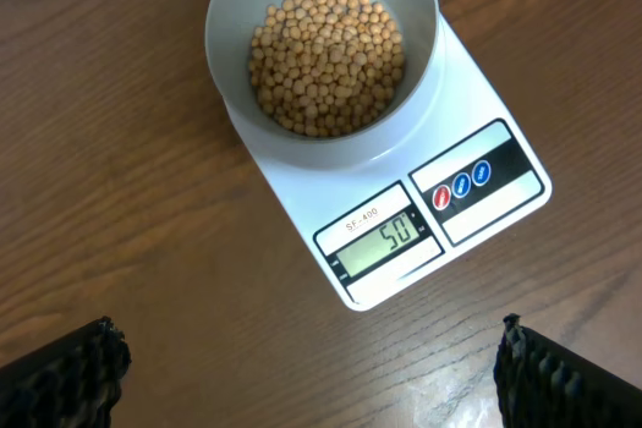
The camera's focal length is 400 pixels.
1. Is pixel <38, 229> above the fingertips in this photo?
Yes.
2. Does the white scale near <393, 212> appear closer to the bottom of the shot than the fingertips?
No.
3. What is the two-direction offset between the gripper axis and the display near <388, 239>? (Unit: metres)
The sideways and vertical offset from the gripper's axis to the display near <388, 239> is 0.049m right and 0.058m down.
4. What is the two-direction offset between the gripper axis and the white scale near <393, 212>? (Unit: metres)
The alignment correction needed for the white scale near <393, 212> in gripper coordinates is 0.051m right and 0.042m down.
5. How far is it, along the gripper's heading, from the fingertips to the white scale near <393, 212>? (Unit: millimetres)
Estimated 157mm.
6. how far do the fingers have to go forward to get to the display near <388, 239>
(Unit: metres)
Approx. 0.151m.
